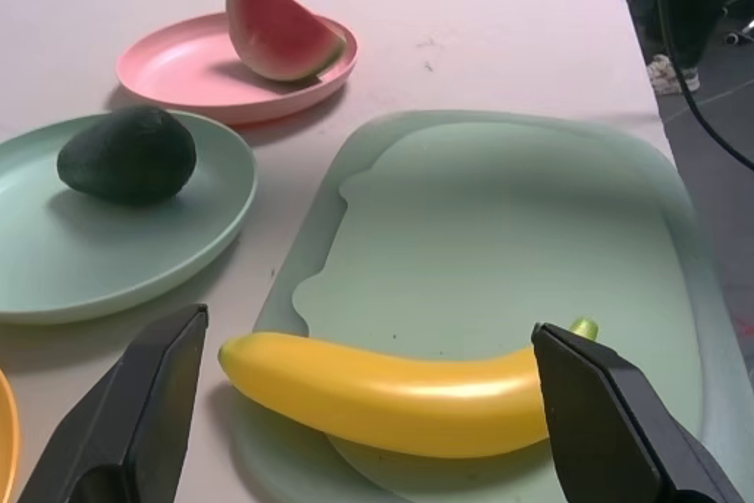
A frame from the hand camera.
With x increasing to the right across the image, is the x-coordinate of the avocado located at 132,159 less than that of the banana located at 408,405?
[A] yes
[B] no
A

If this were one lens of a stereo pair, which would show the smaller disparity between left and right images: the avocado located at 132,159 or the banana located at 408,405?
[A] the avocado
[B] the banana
A

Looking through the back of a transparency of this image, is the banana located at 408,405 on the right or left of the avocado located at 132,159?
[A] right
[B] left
B

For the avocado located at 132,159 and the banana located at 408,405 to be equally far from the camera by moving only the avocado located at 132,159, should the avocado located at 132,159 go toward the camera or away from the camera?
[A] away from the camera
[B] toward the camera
B

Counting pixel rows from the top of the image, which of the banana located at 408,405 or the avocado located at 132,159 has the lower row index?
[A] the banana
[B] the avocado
B

